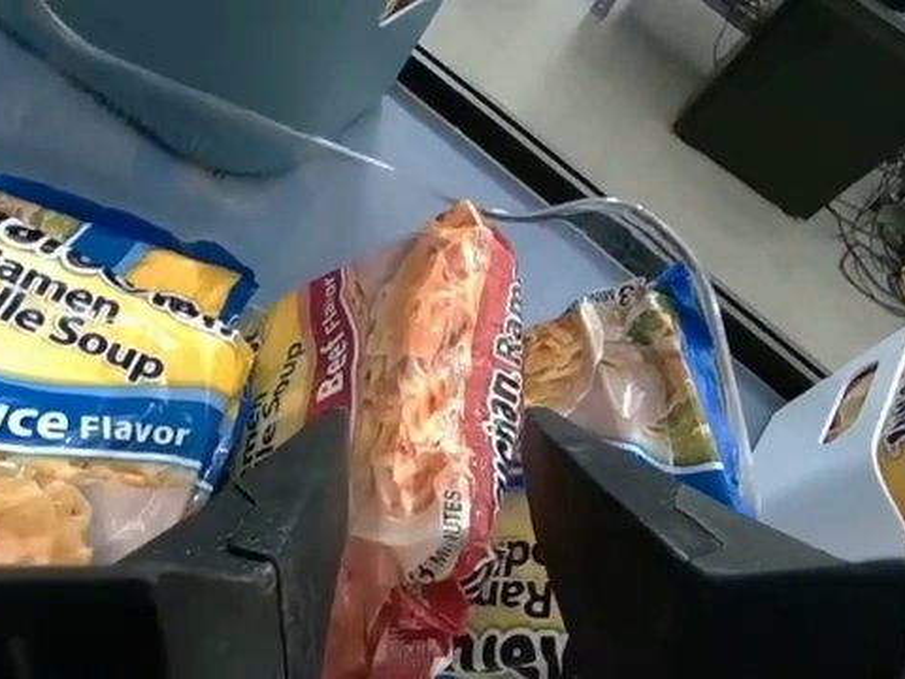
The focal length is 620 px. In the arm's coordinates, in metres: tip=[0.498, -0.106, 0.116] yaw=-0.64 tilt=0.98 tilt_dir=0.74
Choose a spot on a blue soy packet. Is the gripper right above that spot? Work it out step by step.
Blue soy packet: at (0, 415)
Going straight down, the gripper lands at: (422, 479)
Error right in the image ≈ -0.087 m
Error up in the image ≈ 0.015 m
Image right, in the arm's axes = (cos(yaw), sin(yaw)) = (cos(-0.64), sin(-0.64)) = (0.802, -0.597)
Image up, in the arm's axes = (-sin(yaw), cos(yaw)) = (0.597, 0.802)
Move = error right * image right + error up * image up = -0.087 * (0.802, -0.597) + 0.015 * (0.597, 0.802) = (-0.061, 0.064) m
New position = tip + move = (0.498, -0.106) + (-0.061, 0.064) = (0.437, -0.042) m
Length of the move = sqrt((-0.061)^2 + 0.064^2) = 0.088 m
Lined up (within 0.02 m)? 0.088 >= 0.02, so no
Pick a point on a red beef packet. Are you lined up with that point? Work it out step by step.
Red beef packet: at (425, 340)
Going straight down, the gripper lands at: (422, 479)
Error right in the image ≈ 0.002 m
Error up in the image ≈ 0.035 m
Image right, in the arm's axes = (cos(yaw), sin(yaw)) = (cos(-0.64), sin(-0.64)) = (0.802, -0.597)
Image up, in the arm's axes = (-sin(yaw), cos(yaw)) = (0.597, 0.802)
Move = error right * image right + error up * image up = 0.002 * (0.802, -0.597) + 0.035 * (0.597, 0.802) = (0.022, 0.027) m
New position = tip + move = (0.498, -0.106) + (0.022, 0.027) = (0.520, -0.079) m
Length of the move = sqrt(0.022^2 + 0.027^2) = 0.035 m
Lined up (within 0.02 m)? 0.035 >= 0.02, so no
